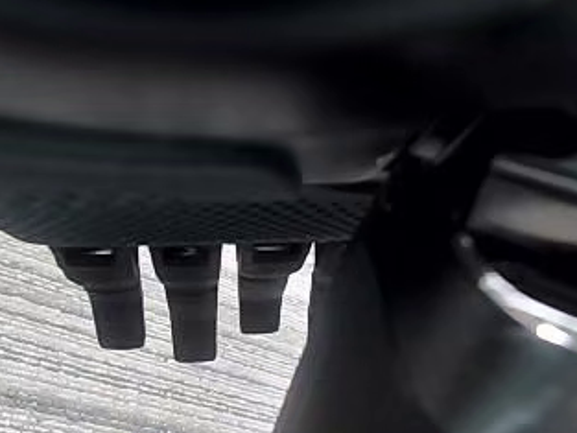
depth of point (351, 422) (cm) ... 6.0
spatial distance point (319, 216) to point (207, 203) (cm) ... 1.7
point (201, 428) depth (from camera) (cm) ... 24.4
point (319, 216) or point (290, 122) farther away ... point (319, 216)
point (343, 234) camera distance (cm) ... 8.8
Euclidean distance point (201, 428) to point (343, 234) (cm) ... 18.8
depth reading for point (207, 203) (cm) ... 7.6
